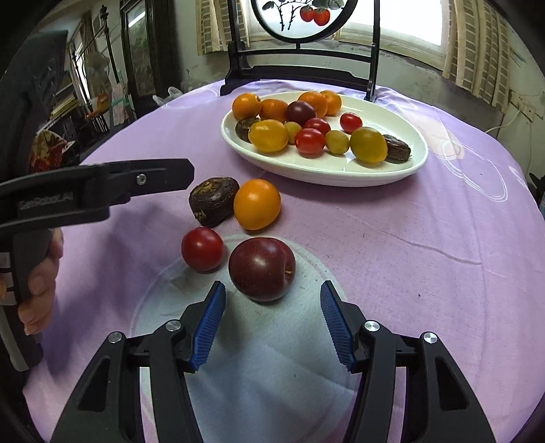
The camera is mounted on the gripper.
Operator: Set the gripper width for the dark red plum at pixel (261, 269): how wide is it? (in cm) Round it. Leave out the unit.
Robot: 4
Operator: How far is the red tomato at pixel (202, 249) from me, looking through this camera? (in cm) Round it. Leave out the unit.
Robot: 13
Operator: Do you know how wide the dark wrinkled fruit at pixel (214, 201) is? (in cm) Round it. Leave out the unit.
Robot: 4
